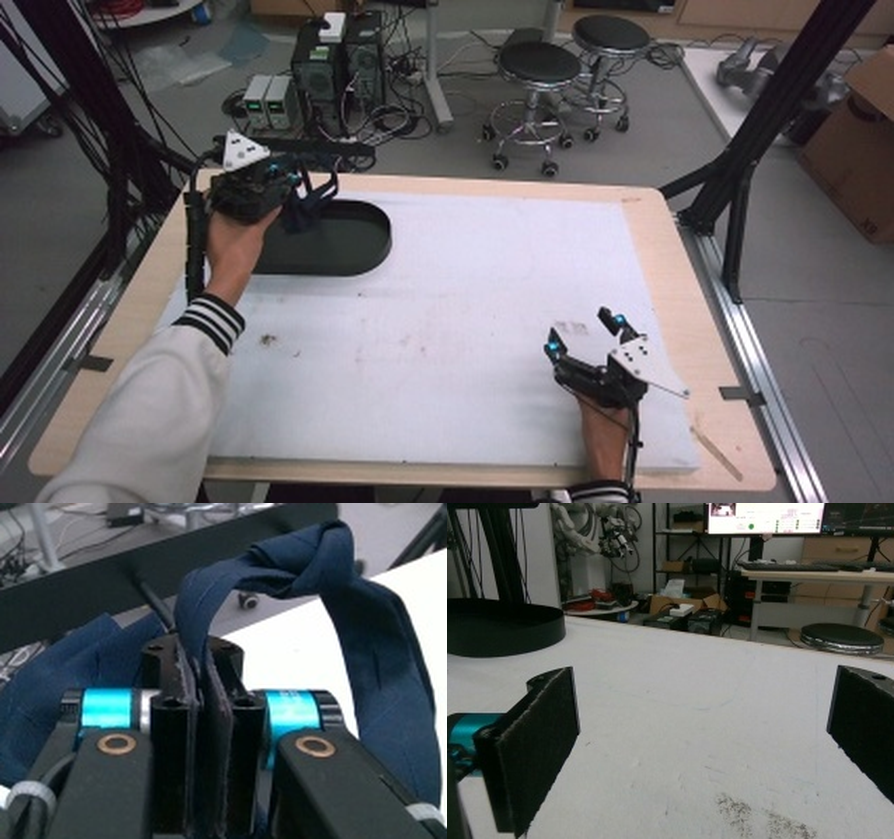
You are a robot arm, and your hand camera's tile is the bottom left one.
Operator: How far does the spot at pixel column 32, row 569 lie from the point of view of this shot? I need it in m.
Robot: 1.832 metres
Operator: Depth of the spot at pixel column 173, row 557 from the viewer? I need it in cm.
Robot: 16.7 centimetres
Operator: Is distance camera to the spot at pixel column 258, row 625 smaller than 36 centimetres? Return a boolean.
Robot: False
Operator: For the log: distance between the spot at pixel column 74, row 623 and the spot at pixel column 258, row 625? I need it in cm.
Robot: 32.0 centimetres
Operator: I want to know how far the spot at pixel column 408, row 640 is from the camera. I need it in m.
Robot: 0.106 metres
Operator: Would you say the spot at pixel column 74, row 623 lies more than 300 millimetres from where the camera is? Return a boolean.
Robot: False
